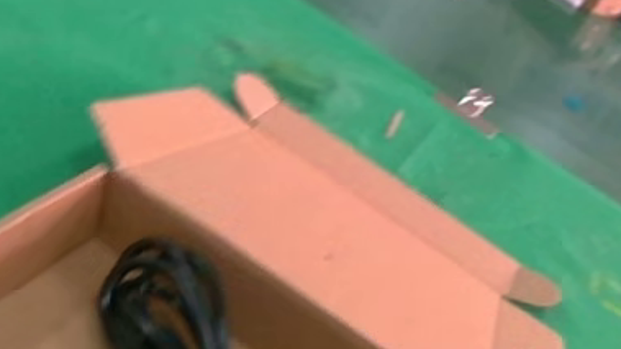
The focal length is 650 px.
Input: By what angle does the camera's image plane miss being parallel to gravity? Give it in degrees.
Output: 37°
